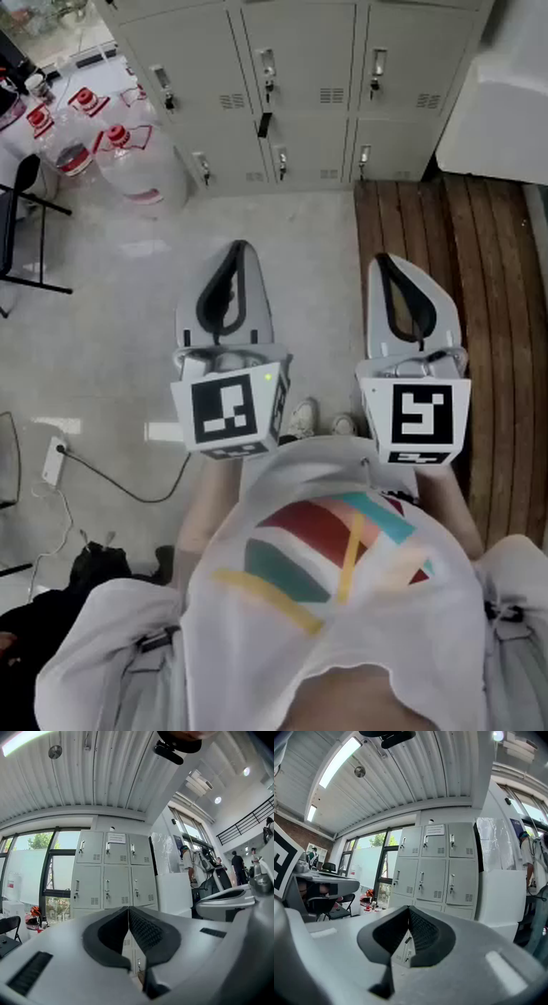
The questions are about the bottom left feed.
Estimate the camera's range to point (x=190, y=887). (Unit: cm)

104 centimeters.

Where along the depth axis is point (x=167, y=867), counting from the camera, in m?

1.09 meters.

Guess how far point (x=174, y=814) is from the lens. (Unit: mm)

3235 millimeters.

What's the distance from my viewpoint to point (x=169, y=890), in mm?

913 millimeters.

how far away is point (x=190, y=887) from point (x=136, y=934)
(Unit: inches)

49 inches.

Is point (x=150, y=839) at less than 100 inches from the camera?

Yep.

